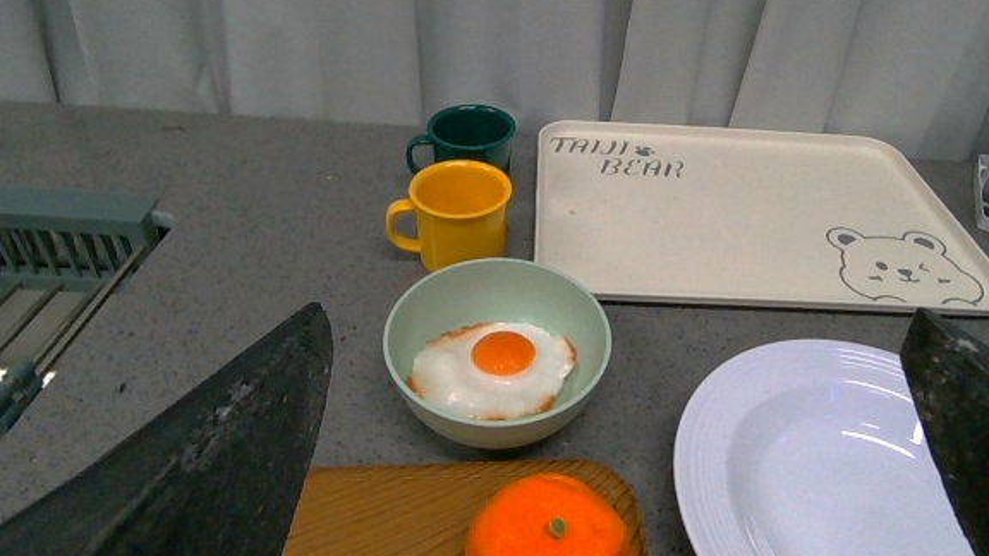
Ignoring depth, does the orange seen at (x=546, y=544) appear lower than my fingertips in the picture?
Yes.
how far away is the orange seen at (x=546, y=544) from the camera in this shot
28.5 centimeters.
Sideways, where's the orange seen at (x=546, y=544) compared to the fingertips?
1.1 centimeters to the left.
